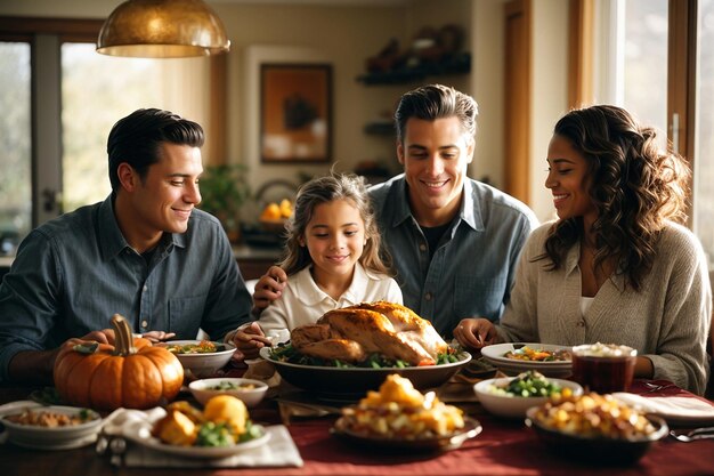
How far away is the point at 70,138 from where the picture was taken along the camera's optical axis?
7855 mm

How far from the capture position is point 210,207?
7.71 m

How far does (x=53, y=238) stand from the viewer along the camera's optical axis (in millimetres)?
2828

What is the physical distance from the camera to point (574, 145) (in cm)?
280

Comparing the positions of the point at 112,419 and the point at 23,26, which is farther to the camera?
the point at 23,26

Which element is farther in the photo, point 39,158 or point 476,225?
point 39,158

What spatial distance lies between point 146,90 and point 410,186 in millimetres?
4995

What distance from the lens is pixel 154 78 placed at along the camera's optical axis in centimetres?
793

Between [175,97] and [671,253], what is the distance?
19.1 feet

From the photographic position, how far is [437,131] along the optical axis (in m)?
3.25

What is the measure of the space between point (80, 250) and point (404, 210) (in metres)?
1.13

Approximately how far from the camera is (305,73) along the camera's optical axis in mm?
8016

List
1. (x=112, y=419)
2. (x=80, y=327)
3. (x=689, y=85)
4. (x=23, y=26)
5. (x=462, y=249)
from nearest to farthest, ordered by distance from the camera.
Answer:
(x=112, y=419), (x=80, y=327), (x=462, y=249), (x=689, y=85), (x=23, y=26)

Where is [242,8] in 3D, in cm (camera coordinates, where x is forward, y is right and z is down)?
(790, -92, -184)

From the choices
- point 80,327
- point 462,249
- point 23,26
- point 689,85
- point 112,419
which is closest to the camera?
point 112,419

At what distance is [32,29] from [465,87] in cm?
341

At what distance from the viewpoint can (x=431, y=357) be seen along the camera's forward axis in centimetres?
212

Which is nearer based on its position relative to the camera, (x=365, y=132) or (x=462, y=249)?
(x=462, y=249)

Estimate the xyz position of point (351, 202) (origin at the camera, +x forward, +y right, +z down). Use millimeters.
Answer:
(3191, -17, -115)

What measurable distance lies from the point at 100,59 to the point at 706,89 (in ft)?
16.2

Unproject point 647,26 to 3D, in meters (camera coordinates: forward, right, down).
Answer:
(5.19, 1.53, -1.11)

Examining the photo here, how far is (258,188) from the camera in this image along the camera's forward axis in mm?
8047

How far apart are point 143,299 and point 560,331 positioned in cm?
122
